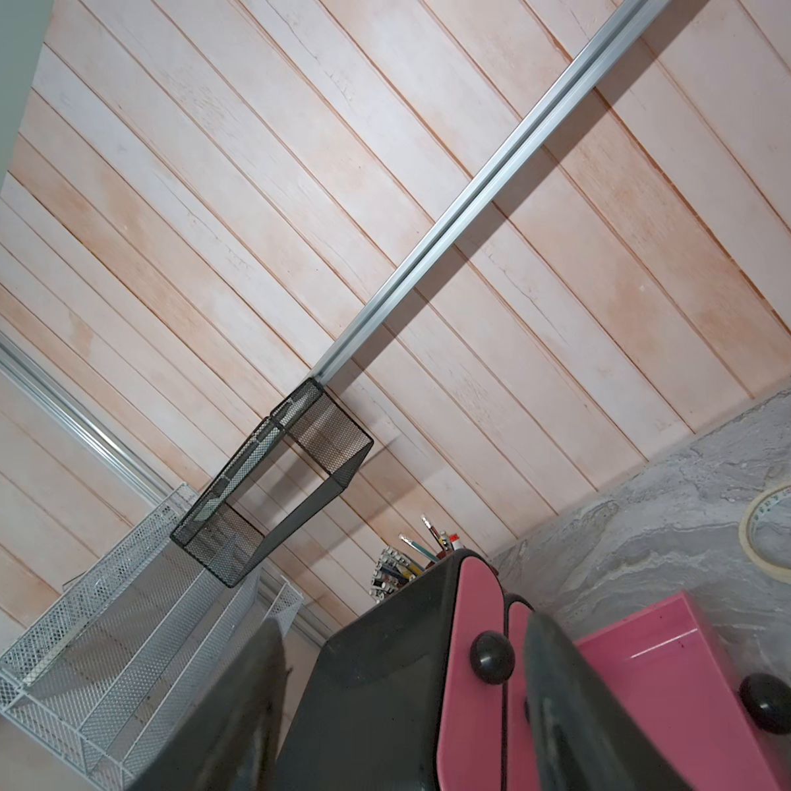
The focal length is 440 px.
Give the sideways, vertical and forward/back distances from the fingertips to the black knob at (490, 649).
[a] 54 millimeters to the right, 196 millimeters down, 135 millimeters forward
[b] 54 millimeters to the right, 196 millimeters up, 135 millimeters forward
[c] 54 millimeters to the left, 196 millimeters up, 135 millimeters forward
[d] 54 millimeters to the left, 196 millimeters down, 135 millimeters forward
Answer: a
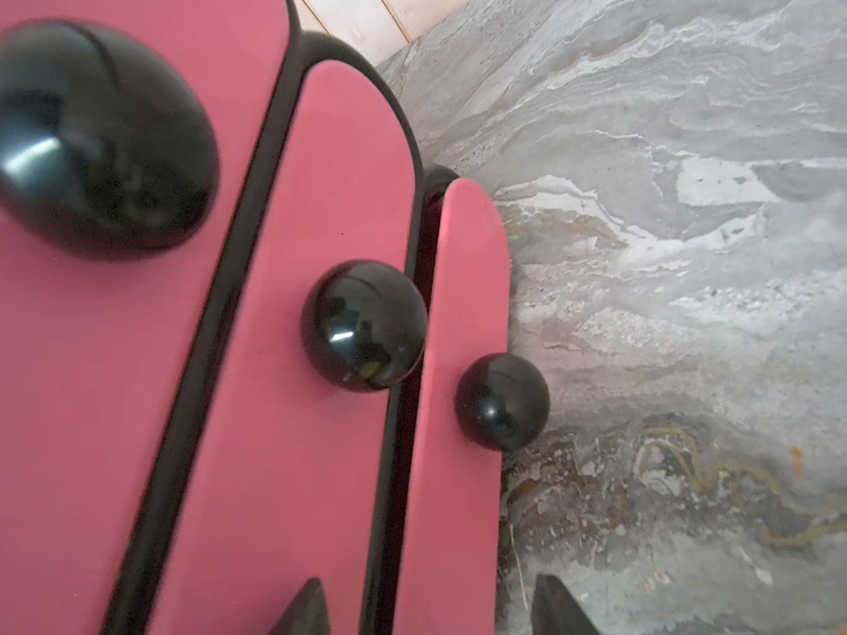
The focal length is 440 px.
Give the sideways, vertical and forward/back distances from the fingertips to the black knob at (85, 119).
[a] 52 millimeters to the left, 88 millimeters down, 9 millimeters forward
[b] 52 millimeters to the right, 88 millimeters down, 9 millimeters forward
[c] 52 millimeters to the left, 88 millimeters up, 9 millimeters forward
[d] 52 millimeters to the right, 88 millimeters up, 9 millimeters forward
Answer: c
